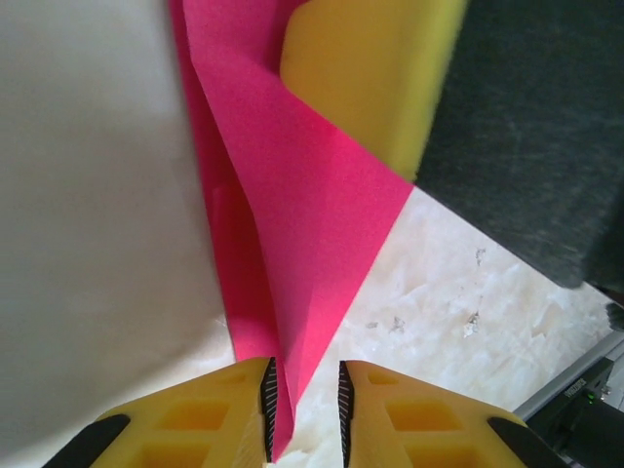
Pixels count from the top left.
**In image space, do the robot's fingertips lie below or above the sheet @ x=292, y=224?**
In the image, the robot's fingertips are below the sheet @ x=292, y=224.

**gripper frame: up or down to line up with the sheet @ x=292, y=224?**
Move the gripper up.

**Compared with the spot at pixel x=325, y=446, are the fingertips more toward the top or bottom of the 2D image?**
The fingertips are nearer the top of the 2D image than the spot at pixel x=325, y=446.

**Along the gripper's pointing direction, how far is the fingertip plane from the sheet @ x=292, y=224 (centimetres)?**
2.7 cm in the pointing direction.

